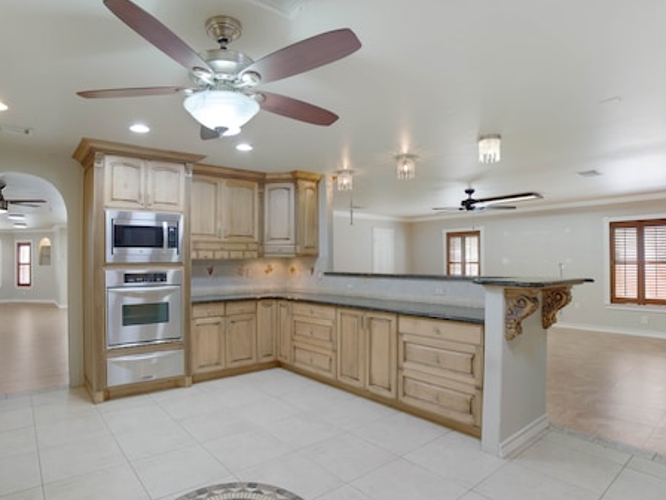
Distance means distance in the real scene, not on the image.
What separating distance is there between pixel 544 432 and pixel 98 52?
3.88m

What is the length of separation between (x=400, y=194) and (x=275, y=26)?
543 centimetres

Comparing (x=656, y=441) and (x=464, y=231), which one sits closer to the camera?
(x=656, y=441)

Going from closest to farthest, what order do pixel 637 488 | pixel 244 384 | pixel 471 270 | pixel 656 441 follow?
pixel 637 488, pixel 656 441, pixel 244 384, pixel 471 270

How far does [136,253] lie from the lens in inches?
141

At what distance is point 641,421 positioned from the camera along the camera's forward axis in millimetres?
3430

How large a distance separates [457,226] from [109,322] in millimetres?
8430

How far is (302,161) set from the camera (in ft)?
14.4

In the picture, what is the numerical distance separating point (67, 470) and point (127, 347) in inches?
54.4

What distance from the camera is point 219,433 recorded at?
2863mm

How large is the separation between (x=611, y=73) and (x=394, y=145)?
173 cm

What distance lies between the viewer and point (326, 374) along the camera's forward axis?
412 centimetres

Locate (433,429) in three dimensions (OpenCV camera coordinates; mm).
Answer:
(761, 1397, 3130)

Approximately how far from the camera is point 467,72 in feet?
8.09

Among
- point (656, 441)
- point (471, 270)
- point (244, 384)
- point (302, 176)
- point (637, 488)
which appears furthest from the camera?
point (471, 270)

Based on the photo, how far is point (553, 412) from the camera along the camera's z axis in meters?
3.57

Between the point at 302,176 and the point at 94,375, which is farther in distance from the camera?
the point at 302,176

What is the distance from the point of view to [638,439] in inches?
121

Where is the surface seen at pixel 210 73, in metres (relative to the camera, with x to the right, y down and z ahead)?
(-0.53, -0.75, 1.68)

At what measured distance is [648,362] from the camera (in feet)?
18.0

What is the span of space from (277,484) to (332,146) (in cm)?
289

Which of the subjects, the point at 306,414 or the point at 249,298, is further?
the point at 249,298

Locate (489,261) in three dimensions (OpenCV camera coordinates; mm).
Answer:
(3445, 278, 9368)
